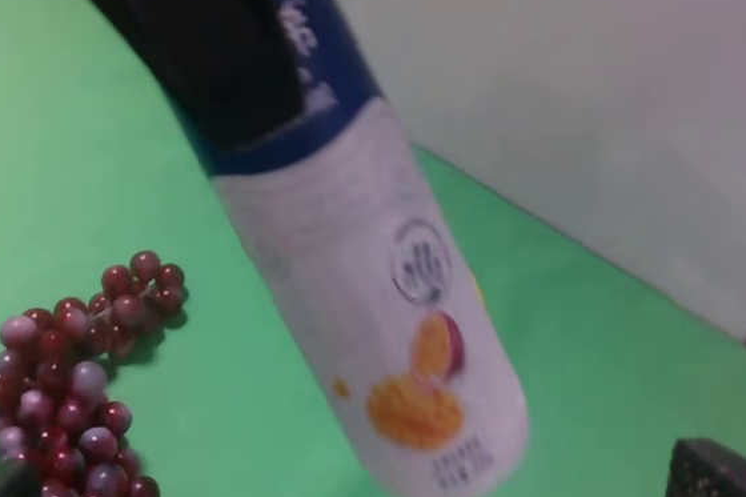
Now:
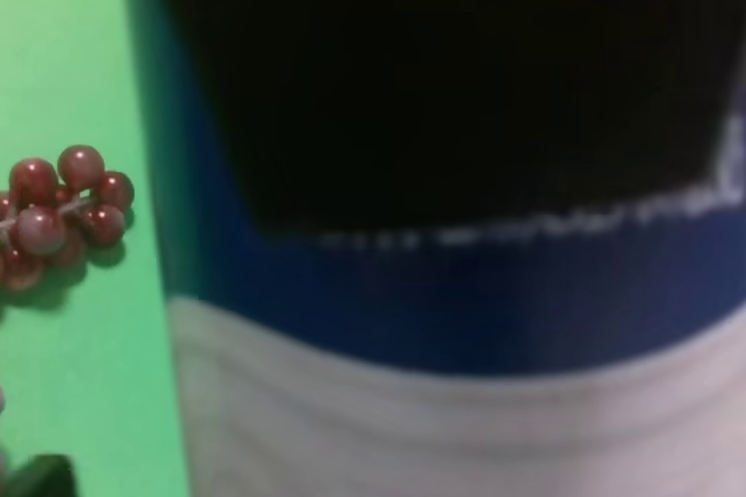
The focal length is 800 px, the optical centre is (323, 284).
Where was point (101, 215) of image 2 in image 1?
[166, 293]
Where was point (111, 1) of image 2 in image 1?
[141, 153]
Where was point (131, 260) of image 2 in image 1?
[190, 321]
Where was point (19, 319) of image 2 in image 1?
[128, 372]
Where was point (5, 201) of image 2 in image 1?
[103, 298]
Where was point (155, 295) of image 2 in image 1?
[213, 338]
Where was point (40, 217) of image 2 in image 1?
[127, 301]
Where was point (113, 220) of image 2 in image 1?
[174, 296]
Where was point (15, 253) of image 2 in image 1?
[116, 329]
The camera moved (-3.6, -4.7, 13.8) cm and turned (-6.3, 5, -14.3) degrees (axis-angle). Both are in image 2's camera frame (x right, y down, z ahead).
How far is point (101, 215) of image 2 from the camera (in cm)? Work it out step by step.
Same point in image 1: (166, 293)
Lens distortion: small
Without the rotation = (166, 293) rotated by (6.3, -5, 14.3) degrees = (105, 156)
Disparity in y = 156 - 215 = -59 px
Pixels from centre = 156 - 284 = -128 px
Depth = (focal length × move down - pixels from centre × move ahead) / disparity = (800 × (-4.7) - (-128) × 13.8) / (-59) = (-3760 - (-1766.4)) / (-59) = -1993.6 / (-59) = 33.8 cm
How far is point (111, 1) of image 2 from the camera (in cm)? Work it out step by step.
Same point in image 1: (141, 153)
Lens distortion: small
Without the rotation = (141, 153) rotated by (6.3, -5, 14.3) degrees = (112, 5)
Disparity in y = 5 - 1 = 4 px, too small to triangulate
Estimated depth ≈ 43.9 cm
